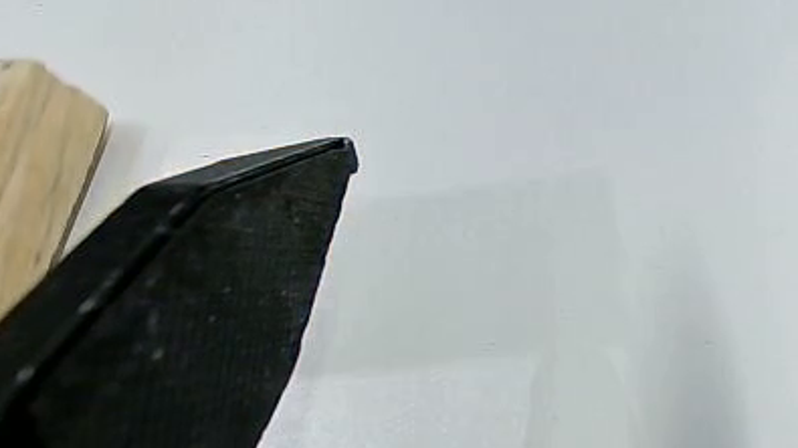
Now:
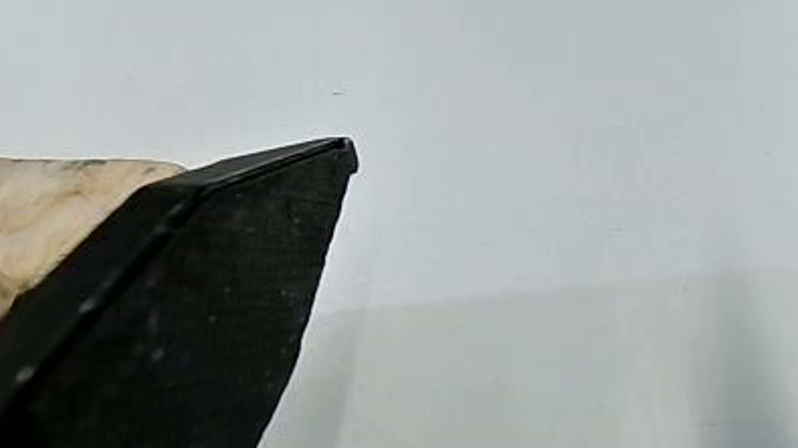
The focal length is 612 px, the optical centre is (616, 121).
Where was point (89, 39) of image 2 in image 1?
out of view
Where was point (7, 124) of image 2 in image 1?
out of view
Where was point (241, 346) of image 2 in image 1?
on the gripper
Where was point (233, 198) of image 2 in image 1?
on the gripper
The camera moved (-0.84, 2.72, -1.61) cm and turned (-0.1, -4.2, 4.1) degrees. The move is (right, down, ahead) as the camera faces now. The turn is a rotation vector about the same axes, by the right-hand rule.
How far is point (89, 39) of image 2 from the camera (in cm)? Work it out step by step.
In image 1: out of view, so can't triangulate
Estimated depth ≈ 20.0 cm
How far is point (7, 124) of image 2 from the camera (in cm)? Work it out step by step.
In image 1: out of view, so can't triangulate
Estimated depth ≈ 18.5 cm
